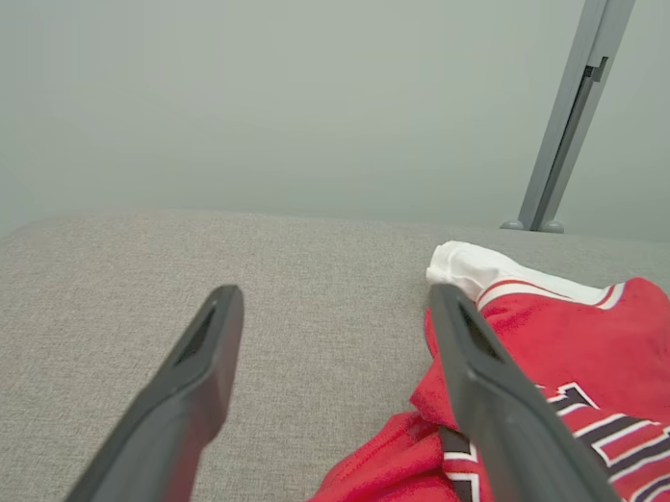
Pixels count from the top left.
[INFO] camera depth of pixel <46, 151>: 73.8 cm
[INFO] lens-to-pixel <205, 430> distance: 7.7 cm
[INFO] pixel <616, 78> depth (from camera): 67.4 cm
